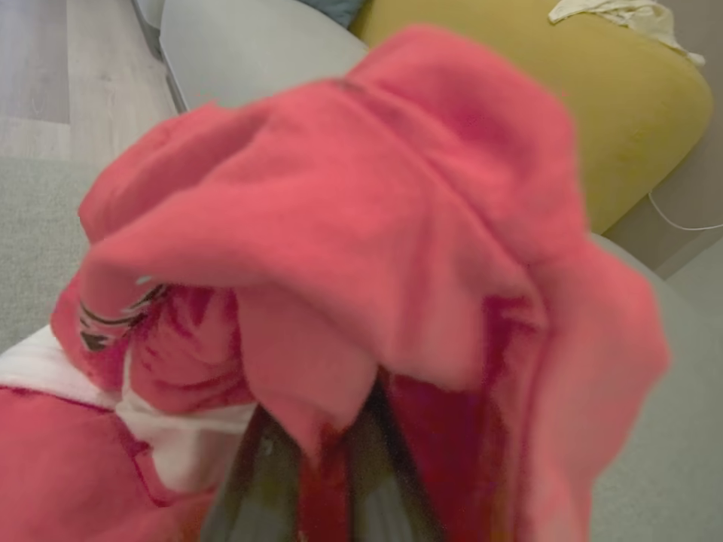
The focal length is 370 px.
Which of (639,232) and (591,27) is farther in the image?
(639,232)

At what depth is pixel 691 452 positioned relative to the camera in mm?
338

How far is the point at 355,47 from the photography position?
1001 mm

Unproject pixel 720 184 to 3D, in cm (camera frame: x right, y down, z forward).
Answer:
(75.6, -18.2, 84.5)

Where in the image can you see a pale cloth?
(623, 12)

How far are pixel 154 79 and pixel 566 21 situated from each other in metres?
1.174

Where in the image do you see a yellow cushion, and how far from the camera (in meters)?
(630, 113), 0.753 meters

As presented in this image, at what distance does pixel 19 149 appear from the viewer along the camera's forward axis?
0.692 metres

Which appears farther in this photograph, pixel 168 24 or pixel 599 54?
pixel 168 24

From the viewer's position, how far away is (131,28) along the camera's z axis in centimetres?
139.3

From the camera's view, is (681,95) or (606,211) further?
(606,211)

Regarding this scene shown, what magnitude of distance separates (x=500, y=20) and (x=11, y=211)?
1038 mm

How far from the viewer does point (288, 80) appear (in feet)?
2.013

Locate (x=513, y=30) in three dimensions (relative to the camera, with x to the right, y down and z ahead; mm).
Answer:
(344, -547, 880)

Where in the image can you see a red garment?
(328, 211)

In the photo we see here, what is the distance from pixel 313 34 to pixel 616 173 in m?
0.753

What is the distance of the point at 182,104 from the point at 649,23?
3.515 ft

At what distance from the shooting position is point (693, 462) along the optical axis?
0.328 metres

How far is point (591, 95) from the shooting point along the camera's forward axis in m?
0.779

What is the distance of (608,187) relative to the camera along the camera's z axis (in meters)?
0.833
